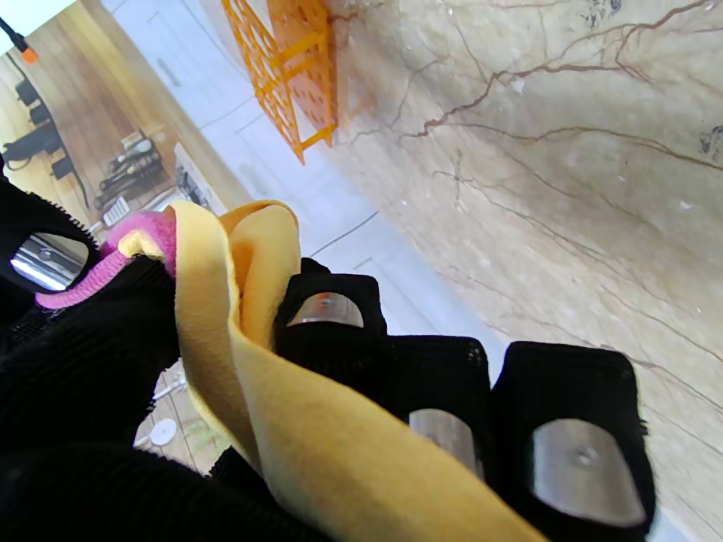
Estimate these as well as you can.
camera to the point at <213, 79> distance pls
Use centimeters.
I'd estimate 74.2 cm.
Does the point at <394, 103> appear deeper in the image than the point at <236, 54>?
No.
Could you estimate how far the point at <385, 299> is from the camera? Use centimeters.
The point at <385, 299> sits about 49.8 cm away.
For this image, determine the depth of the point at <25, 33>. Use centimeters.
Estimated at 87.4 cm.
